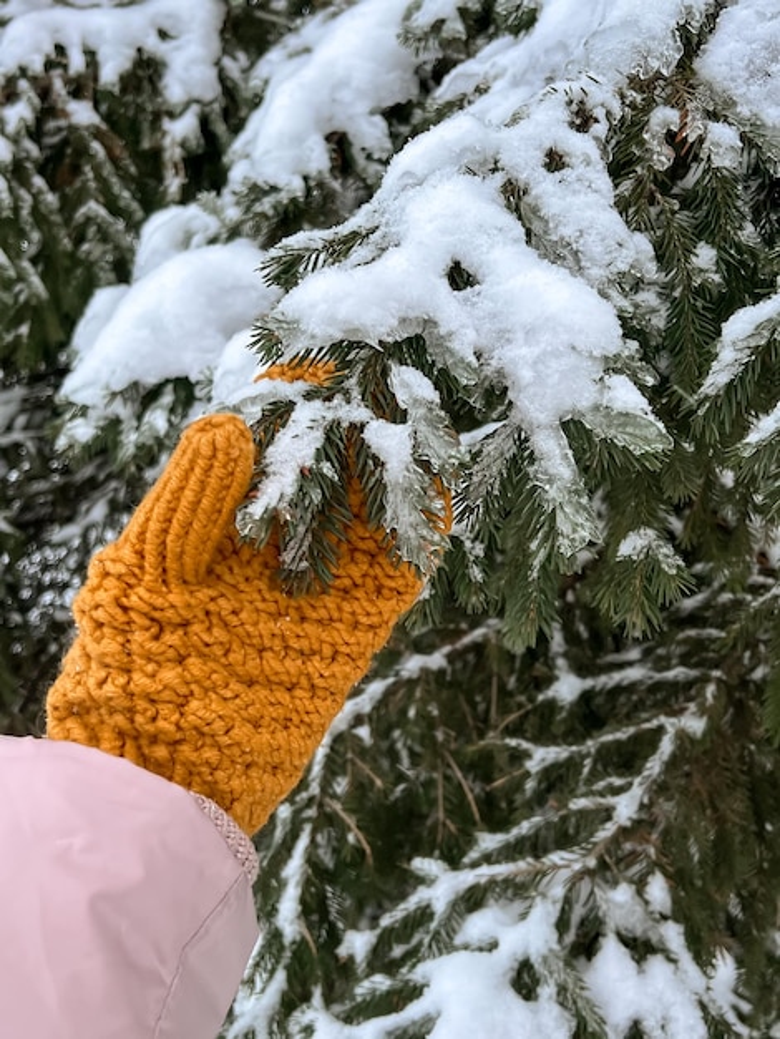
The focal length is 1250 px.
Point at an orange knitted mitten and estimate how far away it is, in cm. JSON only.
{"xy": [219, 638], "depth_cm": 54.3}
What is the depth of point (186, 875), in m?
0.499
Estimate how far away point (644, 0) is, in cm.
63.9
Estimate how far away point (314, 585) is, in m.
0.560
